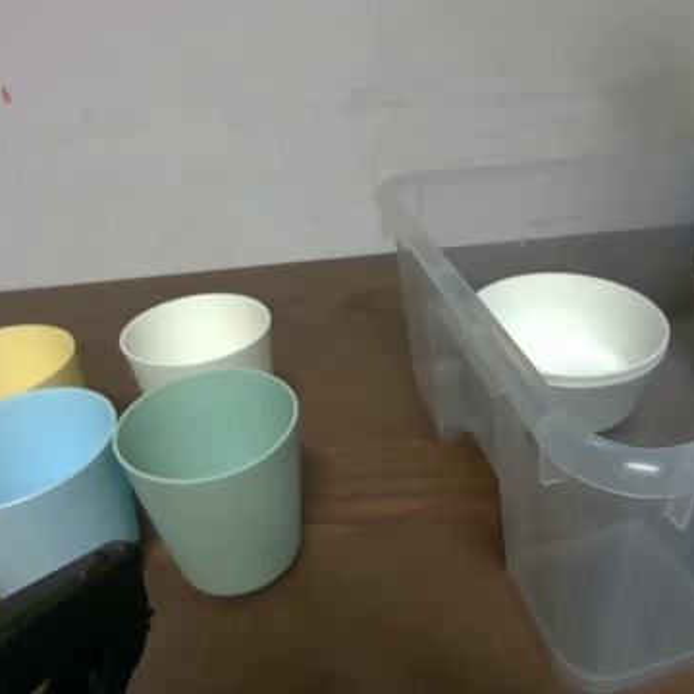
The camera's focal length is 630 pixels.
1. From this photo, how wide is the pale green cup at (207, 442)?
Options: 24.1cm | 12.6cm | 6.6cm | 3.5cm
6.6cm
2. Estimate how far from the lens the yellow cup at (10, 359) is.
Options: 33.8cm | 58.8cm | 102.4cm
33.8cm
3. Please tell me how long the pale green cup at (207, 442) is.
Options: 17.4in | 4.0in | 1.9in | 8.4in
4.0in
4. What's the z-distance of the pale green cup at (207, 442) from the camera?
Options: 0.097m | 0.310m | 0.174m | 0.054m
0.310m
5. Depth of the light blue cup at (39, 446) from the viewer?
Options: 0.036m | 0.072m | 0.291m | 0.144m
0.291m
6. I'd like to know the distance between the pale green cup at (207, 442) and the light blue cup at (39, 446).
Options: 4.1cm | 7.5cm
7.5cm
